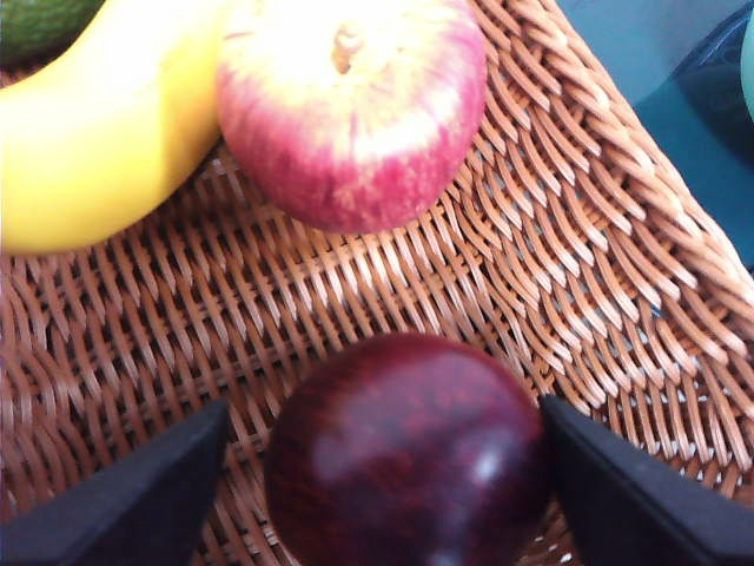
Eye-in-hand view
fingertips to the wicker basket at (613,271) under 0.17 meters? yep
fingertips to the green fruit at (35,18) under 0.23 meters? yep
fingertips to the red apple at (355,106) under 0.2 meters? yep
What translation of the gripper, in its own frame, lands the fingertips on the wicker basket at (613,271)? right by 0.061 meters; up by 0.022 meters; forward by 0.034 meters
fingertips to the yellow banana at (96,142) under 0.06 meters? nope
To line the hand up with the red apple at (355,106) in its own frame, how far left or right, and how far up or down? left by 0.008 meters; up by 0.066 meters
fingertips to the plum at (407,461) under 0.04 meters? yep
